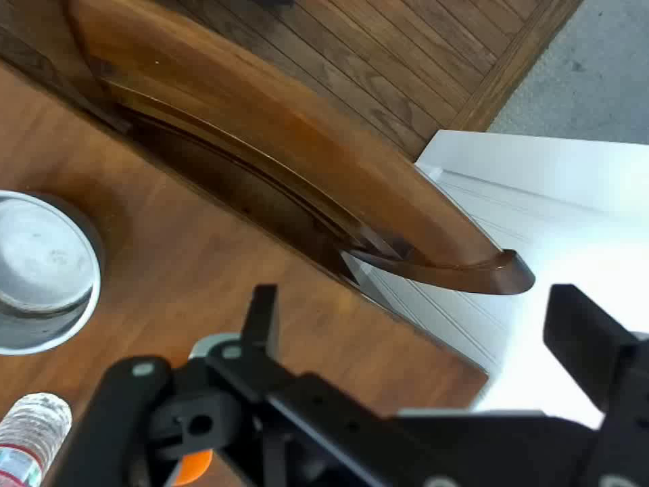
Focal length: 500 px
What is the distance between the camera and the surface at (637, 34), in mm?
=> 1442
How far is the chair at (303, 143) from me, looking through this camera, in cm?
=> 39.3
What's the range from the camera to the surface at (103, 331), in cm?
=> 55.9
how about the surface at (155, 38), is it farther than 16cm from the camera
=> Yes
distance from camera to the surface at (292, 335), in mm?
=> 603
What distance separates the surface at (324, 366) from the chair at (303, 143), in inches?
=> 12.9
